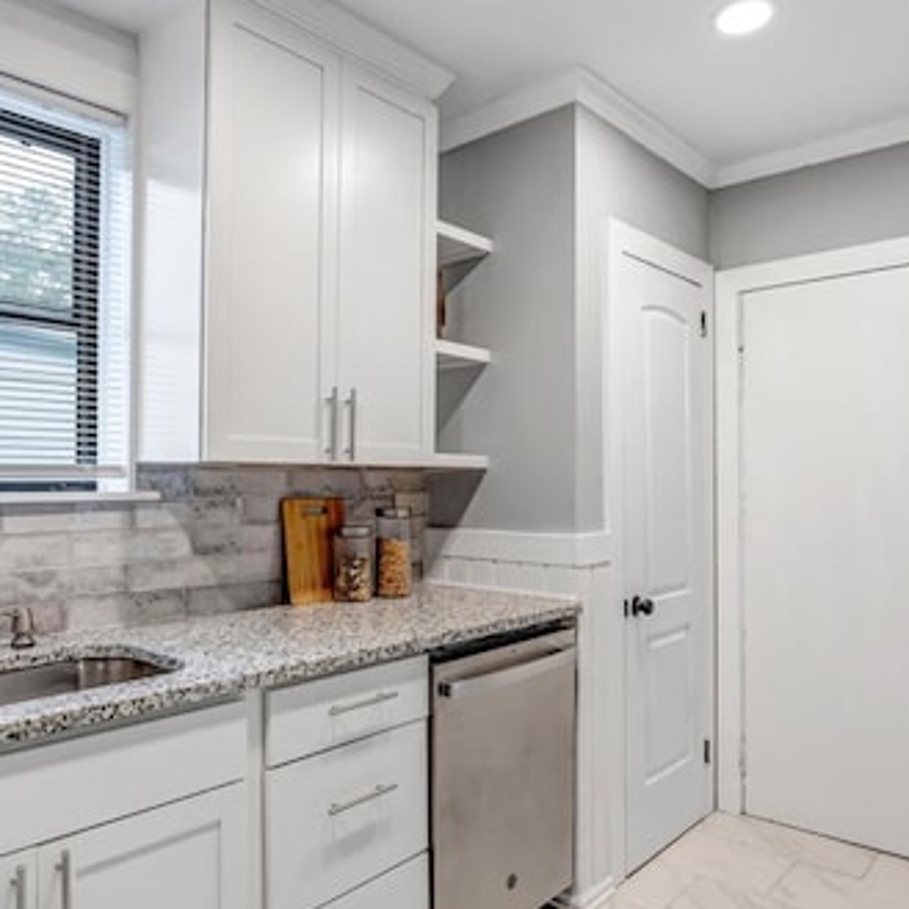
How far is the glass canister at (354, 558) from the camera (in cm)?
243.8
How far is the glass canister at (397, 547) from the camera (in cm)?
251.0
